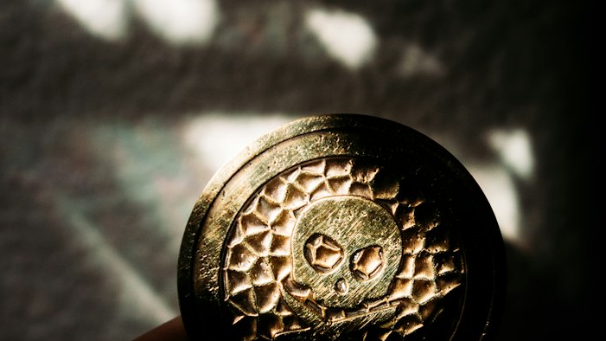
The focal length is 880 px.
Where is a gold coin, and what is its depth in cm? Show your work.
Pixel: (347, 267)
Opposite edges: (195, 205), (495, 325)
Size in the image = √((495 − 195)² + (325 − 205)²) = 323 px
Physical size ≈ 4.4 cm
Distance = focal length × physical size ÷ size in the image = 880 × 4.4 ÷ 323 = 12.0 cm
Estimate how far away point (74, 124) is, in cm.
16.2
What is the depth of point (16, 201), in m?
0.163
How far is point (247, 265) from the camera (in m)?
0.120
